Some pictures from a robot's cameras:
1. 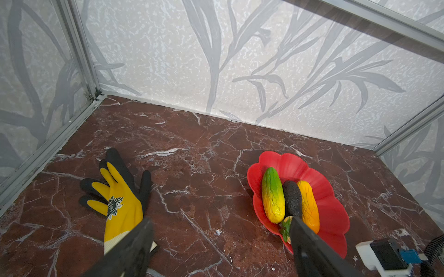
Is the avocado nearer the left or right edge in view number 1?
Right
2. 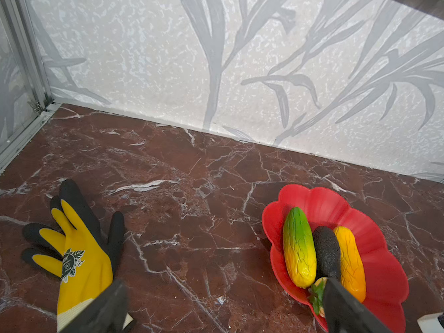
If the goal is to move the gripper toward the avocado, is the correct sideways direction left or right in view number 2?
Right
